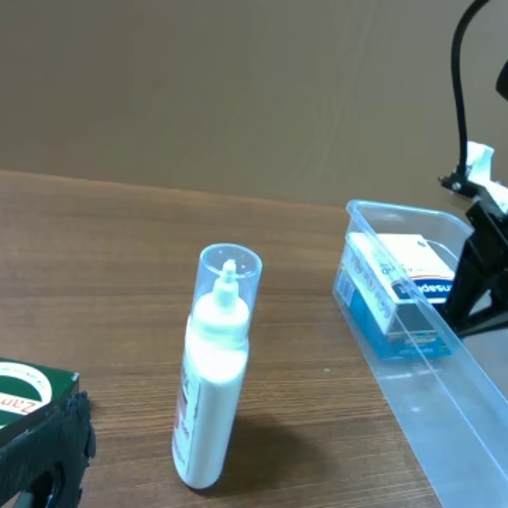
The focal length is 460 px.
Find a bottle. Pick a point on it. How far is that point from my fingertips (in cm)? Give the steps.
Where the fingertips would meet: at (311, 417), depth ≈ 9.5 cm
Bottle: at (216, 347), depth ≈ 21.5 cm
Forward = object depth - fingertip depth = 21.5 - 9.5 = 12.0 cm
Right of the fingertips ≈ -4.6 cm
Down from the fingertips ≈ 1.0 cm
Distance = sqrt(forward^2 + right^2 + down^2) = sqrt(12.0^2 + (-4.6)^2 + 1.0^2) = 12.9 cm
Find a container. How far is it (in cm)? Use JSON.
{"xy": [463, 395], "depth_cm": 27.1}
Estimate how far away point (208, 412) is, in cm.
22.5
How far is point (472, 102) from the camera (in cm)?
65.6
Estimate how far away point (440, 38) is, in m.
0.589
